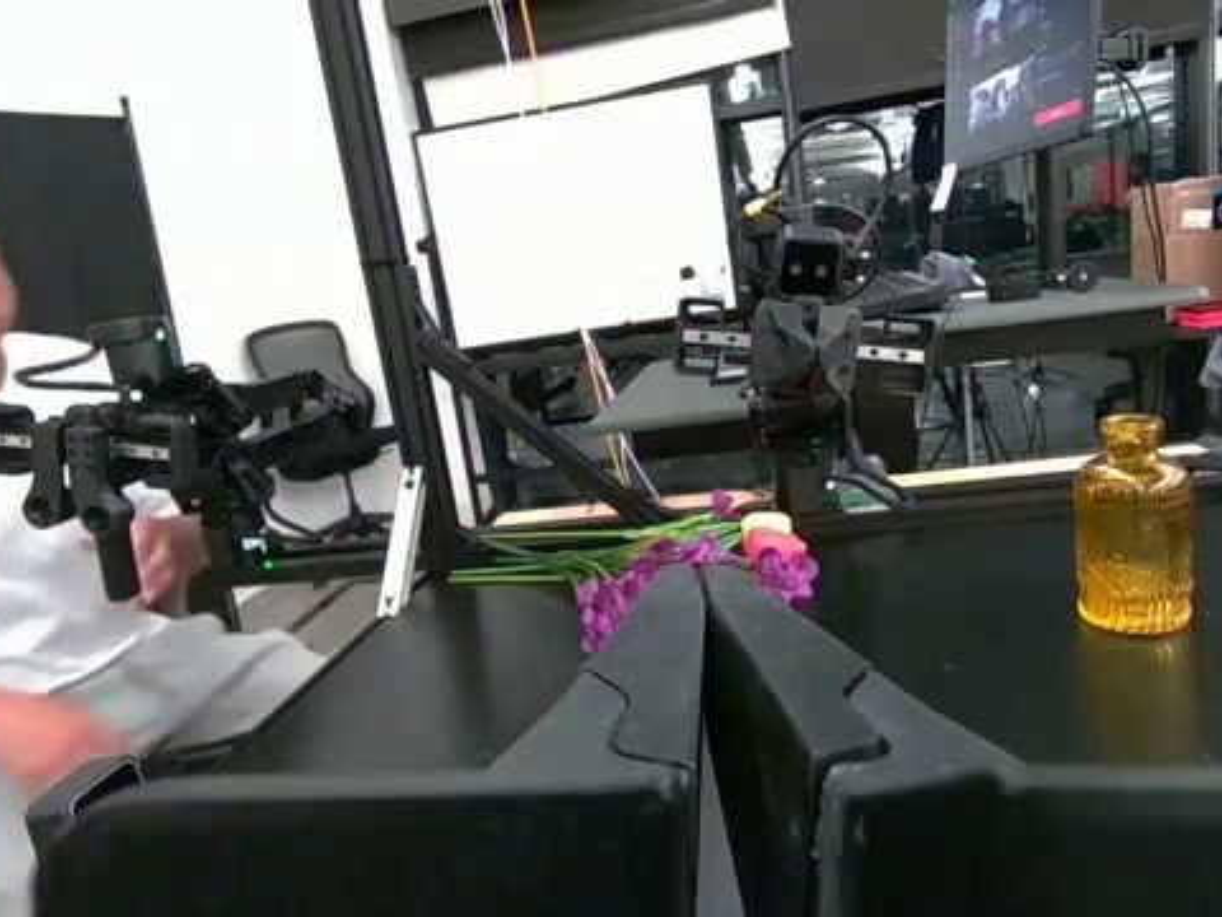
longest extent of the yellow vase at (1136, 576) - 5 inches
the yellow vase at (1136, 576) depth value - 20 inches
